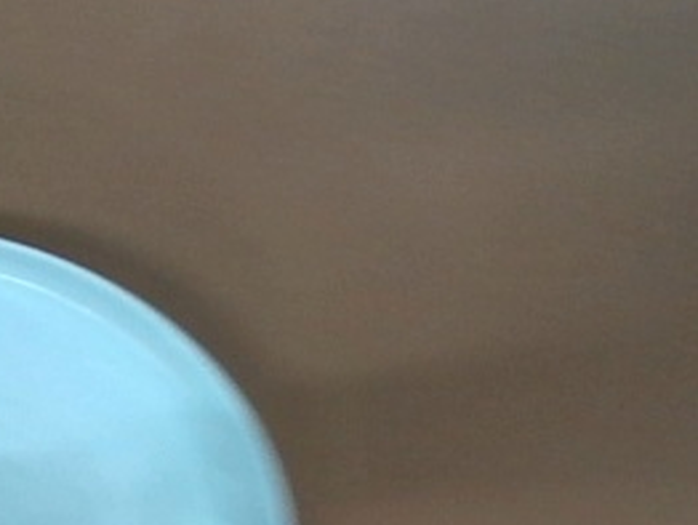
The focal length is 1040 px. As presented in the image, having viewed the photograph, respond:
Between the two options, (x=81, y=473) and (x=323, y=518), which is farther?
(x=323, y=518)

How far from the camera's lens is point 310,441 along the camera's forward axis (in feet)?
0.878

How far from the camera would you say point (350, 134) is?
0.825 feet

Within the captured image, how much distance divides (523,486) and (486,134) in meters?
0.098

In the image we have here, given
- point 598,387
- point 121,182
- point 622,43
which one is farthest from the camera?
point 598,387

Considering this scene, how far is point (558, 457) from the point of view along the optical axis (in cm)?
28.9

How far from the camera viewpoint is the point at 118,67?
0.233 m

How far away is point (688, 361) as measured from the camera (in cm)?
29.3

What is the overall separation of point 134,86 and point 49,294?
0.051 metres

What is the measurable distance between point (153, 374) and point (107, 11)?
8.4cm

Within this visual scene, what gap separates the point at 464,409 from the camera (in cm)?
27.8

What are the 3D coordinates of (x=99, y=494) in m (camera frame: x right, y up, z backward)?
(-0.063, -0.058, -0.251)

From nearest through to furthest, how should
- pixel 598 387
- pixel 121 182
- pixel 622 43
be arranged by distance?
pixel 121 182 < pixel 622 43 < pixel 598 387

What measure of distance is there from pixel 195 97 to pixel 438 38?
59 mm

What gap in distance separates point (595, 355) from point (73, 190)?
144mm

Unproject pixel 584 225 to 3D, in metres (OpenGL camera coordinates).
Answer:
(0.059, 0.009, -0.274)

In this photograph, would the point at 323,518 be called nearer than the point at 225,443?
No

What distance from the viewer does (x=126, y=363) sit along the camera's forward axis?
0.244m

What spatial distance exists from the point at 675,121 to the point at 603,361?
6.4 centimetres

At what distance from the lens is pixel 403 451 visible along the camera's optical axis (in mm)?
276

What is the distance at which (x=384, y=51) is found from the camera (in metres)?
0.249

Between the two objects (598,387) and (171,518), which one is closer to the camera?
(171,518)

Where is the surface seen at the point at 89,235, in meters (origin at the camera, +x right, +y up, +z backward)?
(-0.061, 0.006, -0.240)
